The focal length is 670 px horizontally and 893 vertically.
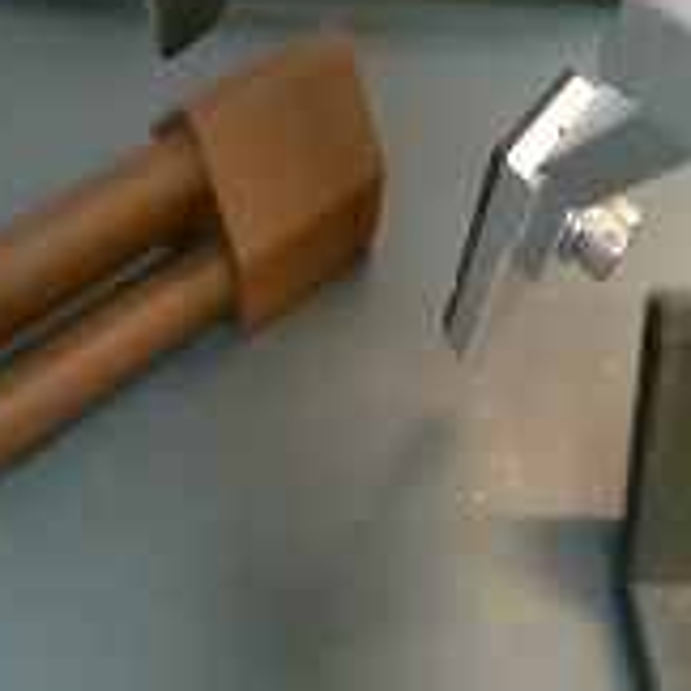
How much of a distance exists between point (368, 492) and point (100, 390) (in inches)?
2.27

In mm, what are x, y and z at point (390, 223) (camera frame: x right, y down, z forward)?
(11, -24, 175)

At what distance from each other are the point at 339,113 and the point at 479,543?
0.074 m

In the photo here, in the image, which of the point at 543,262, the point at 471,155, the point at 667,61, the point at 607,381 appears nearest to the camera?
the point at 667,61

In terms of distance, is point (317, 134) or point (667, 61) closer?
point (667, 61)

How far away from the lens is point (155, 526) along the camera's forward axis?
132 millimetres

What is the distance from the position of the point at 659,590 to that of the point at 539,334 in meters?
0.050

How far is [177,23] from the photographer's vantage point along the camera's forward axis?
0.143 metres

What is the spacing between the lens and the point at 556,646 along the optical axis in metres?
0.132

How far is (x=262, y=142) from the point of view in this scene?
0.137m

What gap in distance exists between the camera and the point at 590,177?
4.00 inches

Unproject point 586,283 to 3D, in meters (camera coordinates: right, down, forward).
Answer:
(0.060, -0.012, 0.173)

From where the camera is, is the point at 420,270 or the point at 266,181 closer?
the point at 266,181

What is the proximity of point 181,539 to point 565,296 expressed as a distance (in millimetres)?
102

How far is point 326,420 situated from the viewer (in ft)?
0.483

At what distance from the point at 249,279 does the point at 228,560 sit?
0.043m

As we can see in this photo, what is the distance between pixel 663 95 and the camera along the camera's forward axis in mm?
89

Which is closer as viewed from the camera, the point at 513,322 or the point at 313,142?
the point at 313,142

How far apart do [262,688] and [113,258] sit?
2.67 inches

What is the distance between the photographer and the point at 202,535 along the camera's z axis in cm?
13.3

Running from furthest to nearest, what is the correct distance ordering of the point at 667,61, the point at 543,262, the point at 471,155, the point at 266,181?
the point at 471,155 > the point at 266,181 > the point at 543,262 > the point at 667,61

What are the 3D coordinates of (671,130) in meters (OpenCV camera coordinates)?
(0.042, -0.021, 0.090)

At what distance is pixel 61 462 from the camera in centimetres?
13.5
